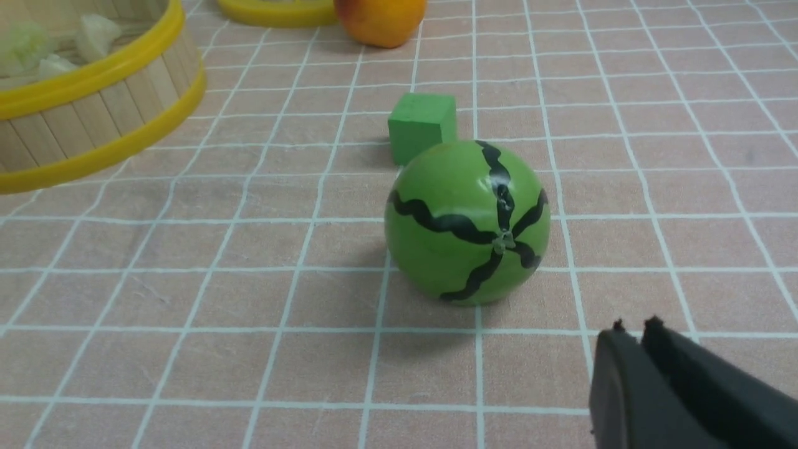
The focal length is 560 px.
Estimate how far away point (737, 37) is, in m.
0.45
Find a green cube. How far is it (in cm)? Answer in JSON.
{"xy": [422, 120], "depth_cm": 33.5}
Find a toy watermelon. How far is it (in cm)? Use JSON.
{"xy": [466, 211], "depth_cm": 22.5}
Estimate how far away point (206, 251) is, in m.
0.32
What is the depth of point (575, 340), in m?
0.25
